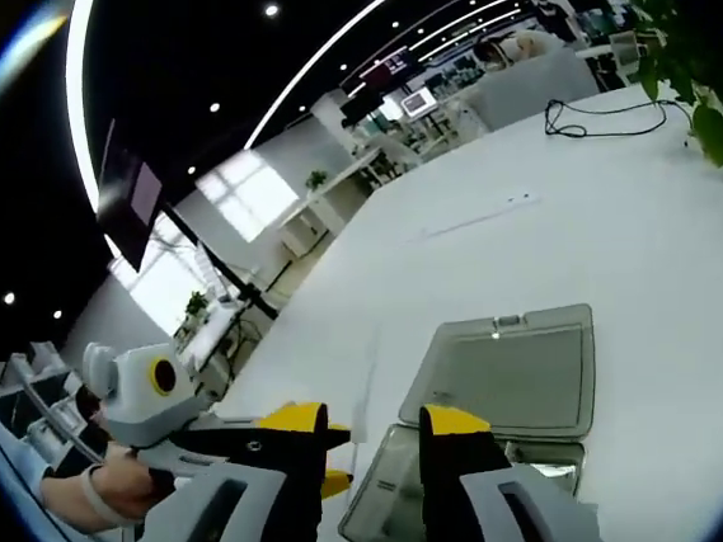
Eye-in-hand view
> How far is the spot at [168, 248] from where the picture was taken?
381.9 centimetres
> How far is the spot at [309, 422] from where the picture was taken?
8.1 centimetres
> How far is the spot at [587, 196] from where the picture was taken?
28.0 centimetres
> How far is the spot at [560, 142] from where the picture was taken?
43.3 centimetres
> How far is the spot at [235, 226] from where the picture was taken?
458.1 centimetres
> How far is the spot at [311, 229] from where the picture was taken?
489.8 centimetres
